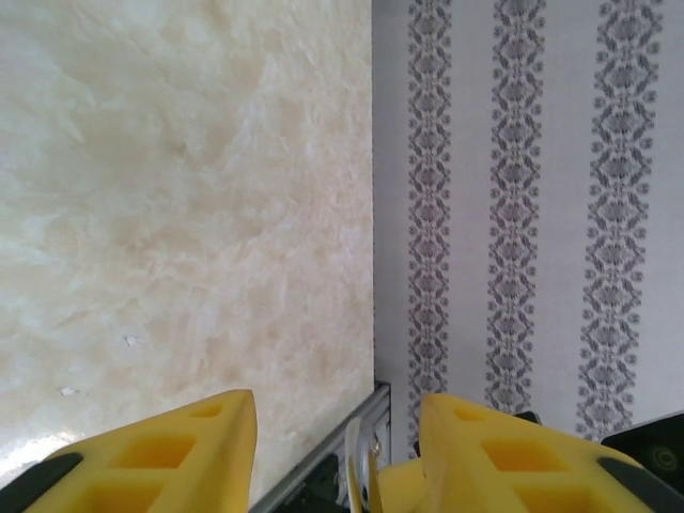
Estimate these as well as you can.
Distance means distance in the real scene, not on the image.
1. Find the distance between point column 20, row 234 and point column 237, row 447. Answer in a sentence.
From point column 20, row 234 to point column 237, row 447 it is 23.5 centimeters.
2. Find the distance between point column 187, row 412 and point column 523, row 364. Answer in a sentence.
From point column 187, row 412 to point column 523, row 364 it is 68.3 centimeters.
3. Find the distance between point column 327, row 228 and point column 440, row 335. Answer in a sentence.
From point column 327, row 228 to point column 440, row 335 it is 30.5 centimeters.
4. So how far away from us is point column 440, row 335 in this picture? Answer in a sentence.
The camera's distance to point column 440, row 335 comes out to 72.0 centimeters.
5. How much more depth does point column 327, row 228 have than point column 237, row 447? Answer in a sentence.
The depth gap between point column 237, row 447 and the farther point column 327, row 228 is 47.5 centimeters.
